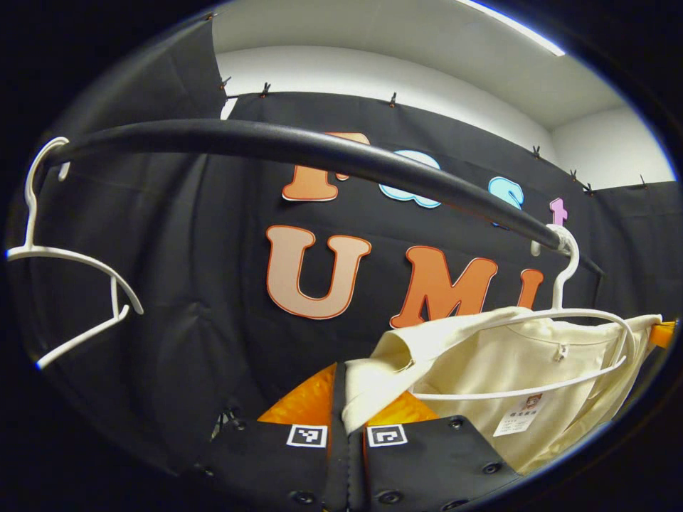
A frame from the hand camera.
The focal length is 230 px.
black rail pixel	[291, 146]
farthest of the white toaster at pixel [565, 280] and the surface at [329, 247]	white toaster not visible
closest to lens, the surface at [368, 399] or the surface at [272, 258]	surface at [368, 399]
